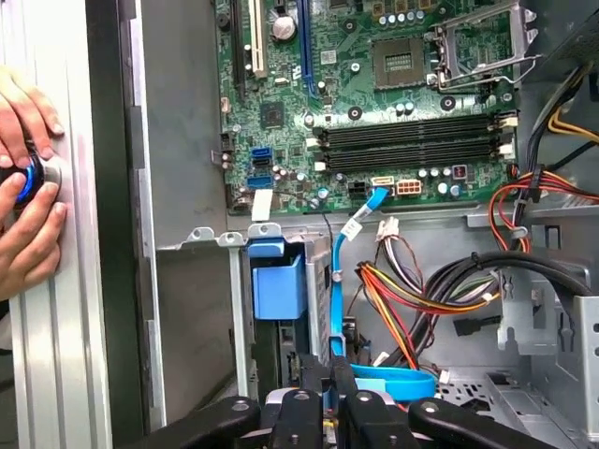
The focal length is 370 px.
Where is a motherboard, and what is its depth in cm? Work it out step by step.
Pixel: (350, 97)
Edges: (220, 107), (515, 107)
Size in pixels = 515 - 220 = 295 px
Actual size ≈ 24.3 cm
Distance = focal length × actual size / size in pixels = 370 × 24.3 / 295 = 30.5 cm
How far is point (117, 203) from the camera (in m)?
0.181
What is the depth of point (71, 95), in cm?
38.6
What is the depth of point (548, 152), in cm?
29.0
